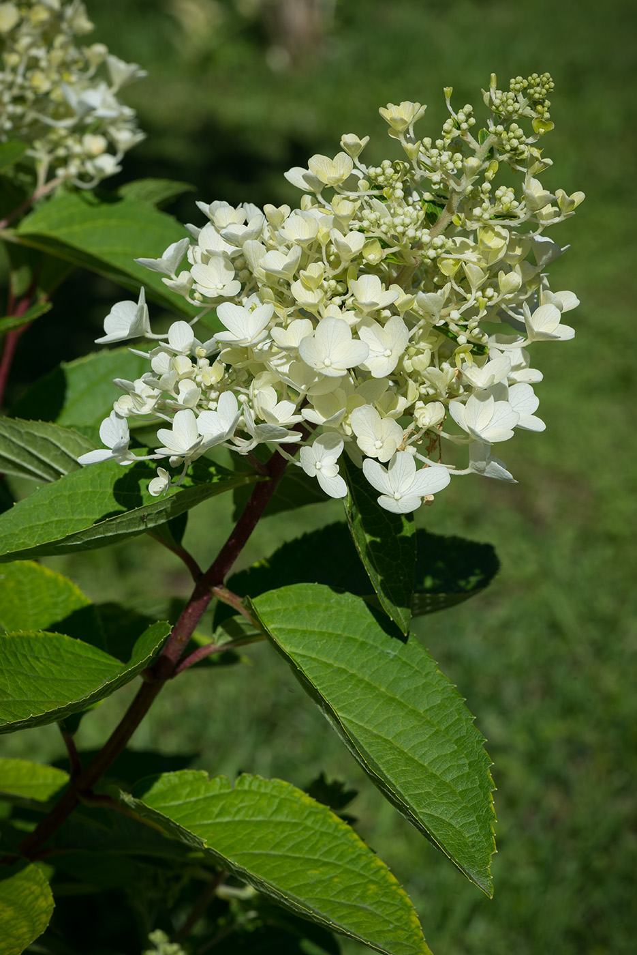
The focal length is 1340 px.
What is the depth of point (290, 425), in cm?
38.9
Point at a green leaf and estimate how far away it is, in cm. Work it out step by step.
Position in the image: (392, 716)
Edges: (292, 587), (489, 891)
Span in pixels = √((489 - 292)² + (891 - 587)²) = 362 px
True span ≈ 11.2 cm
Distance = focal length · true span / span in pixels = 1340 · 11.2 / 362 = 41.5 cm
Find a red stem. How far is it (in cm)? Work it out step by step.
Position in the image: (160, 663)
Edges: (35, 857), (286, 462)
Span in pixels = √((286 - 35)² + (857 - 462)²) = 468 px
True span ≈ 15.8 cm
Distance = focal length · true span / span in pixels = 1340 · 15.8 / 468 = 45.2 cm
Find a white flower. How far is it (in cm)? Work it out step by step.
Position in the image: (403, 481)
Edges: (367, 479), (446, 484)
Span in pixels = √((446 - 367)² + (484 - 479)²) = 79 px
True span ≈ 2.3 cm
Distance = focal length · true span / span in pixels = 1340 · 2.3 / 79 = 39.0 cm
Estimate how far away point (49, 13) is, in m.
0.58
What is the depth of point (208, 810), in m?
0.44
